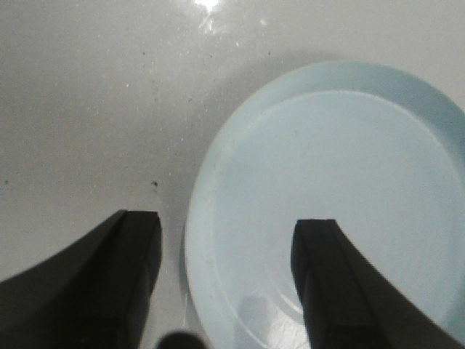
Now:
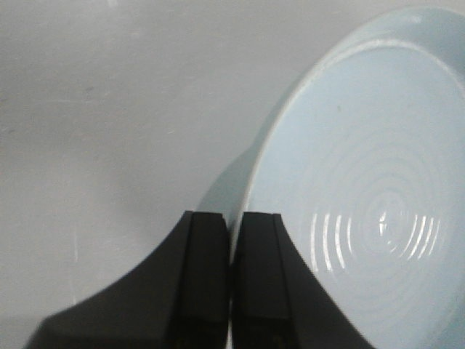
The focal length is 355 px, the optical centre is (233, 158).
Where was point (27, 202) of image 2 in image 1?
[220, 143]
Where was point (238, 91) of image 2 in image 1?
[393, 72]
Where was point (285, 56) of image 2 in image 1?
[437, 45]
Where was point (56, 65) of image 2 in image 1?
[252, 42]
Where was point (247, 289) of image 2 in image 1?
on the gripper
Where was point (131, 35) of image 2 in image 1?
[308, 22]
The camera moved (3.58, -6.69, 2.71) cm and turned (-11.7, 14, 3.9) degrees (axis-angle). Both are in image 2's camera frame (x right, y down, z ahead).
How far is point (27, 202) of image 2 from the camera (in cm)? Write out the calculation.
Match in image 1: (220, 143)
Lens distortion: small
With the camera's turn undone = (220, 143) rotated by (11.7, -14, -3.9) degrees = (125, 70)
Parallax in y = 70 - 202 = -132 px
Pixels from centre = 70 - 158 = -88 px
Depth = (focal length * move down - pixels from centre * move ahead) / parallax = (355 * (-6.69) - (-88) * 2.71) / (-132) = (-2374.95 - (-238.48)) / (-132) = -2136.47 / (-132) = 16.2 cm
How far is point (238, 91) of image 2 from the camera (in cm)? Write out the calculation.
Match in image 1: (393, 72)
Lens distortion: small
With the camera's turn undone = (393, 72) rotated by (11.7, -14, -3.9) degrees = (296, -8)
Parallax in y = -8 - 91 = -99 px
Pixels from centre = -8 - 158 = -166 px
Depth = (focal length * move down - pixels from centre * move ahead) / parallax = (355 * (-6.69) - (-166) * 2.71) / (-99) = (-2374.95 - (-449.86)) / (-99) = -1925.09 / (-99) = 19.4 cm
